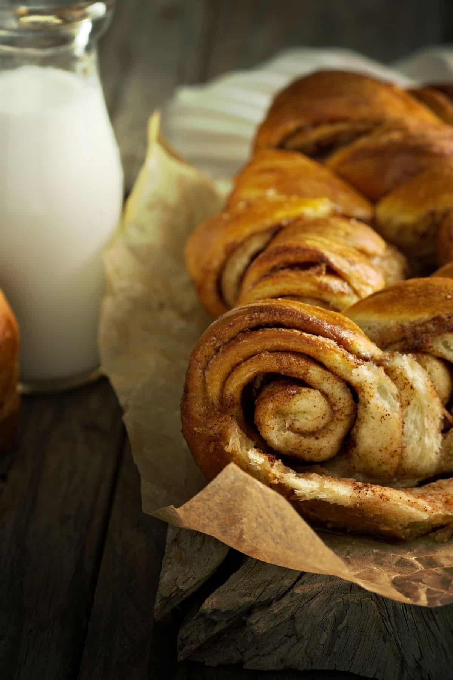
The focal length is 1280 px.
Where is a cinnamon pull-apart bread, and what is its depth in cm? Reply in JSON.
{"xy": [290, 239], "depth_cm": 56.1}
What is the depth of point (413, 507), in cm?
47.6
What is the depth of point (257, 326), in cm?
49.4
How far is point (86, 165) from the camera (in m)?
0.594
